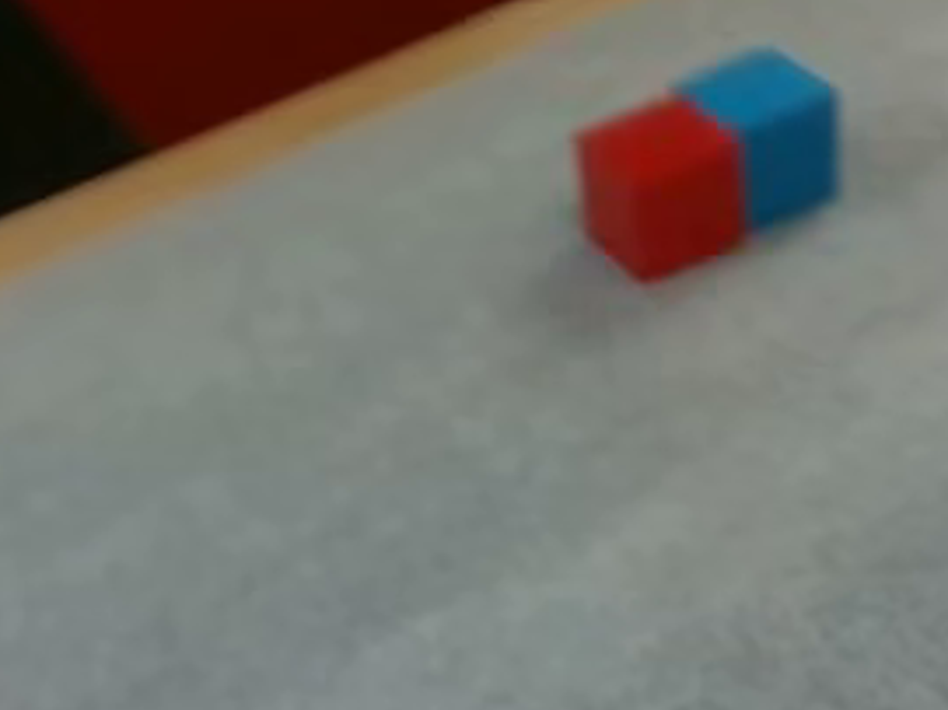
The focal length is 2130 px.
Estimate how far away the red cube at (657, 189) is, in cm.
68.8
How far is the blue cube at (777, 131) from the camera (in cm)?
70.1
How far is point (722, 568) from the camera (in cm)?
57.8
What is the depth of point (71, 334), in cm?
69.9
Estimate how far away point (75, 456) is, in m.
0.648
